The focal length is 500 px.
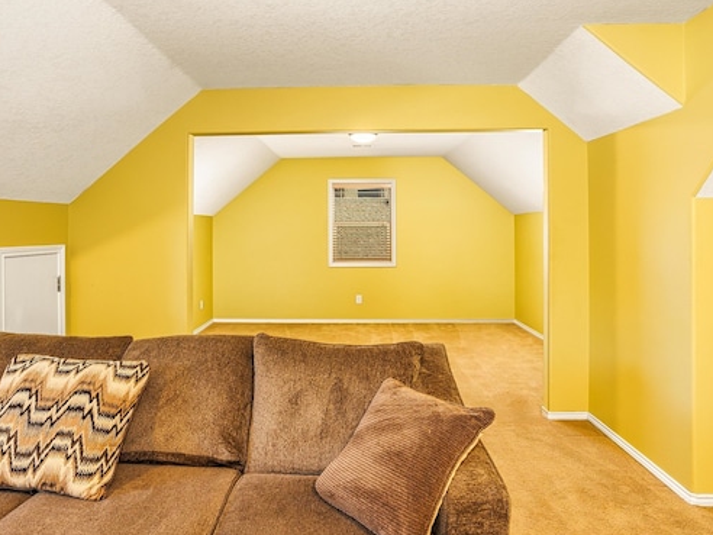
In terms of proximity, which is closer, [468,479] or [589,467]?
[468,479]

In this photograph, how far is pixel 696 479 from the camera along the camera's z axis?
2.30 meters

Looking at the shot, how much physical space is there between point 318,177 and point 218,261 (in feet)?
6.05

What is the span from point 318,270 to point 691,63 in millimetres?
5187

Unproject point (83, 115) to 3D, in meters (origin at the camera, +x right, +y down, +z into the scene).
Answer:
(-1.53, -0.85, 2.78)

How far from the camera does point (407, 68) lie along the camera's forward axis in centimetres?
307

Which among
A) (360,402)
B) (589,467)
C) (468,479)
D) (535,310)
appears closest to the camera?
(468,479)

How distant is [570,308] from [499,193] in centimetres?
332

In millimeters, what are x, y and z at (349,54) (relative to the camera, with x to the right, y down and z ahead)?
(-38, -1199, 2823)

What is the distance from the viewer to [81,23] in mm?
2208

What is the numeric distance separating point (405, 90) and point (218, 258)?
14.6 ft

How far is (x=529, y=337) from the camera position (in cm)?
611

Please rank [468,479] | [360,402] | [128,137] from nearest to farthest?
[468,479] → [360,402] → [128,137]

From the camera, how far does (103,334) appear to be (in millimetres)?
3516

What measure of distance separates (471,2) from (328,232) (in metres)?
4.93

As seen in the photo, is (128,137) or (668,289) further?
(128,137)

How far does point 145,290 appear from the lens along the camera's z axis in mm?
3506

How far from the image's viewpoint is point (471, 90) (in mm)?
3403

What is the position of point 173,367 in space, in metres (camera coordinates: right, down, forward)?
(-0.64, 0.35, 1.73)

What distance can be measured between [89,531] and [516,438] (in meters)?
2.53

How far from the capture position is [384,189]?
7018mm

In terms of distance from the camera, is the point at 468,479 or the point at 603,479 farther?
the point at 603,479

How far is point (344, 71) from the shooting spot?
3.10 metres
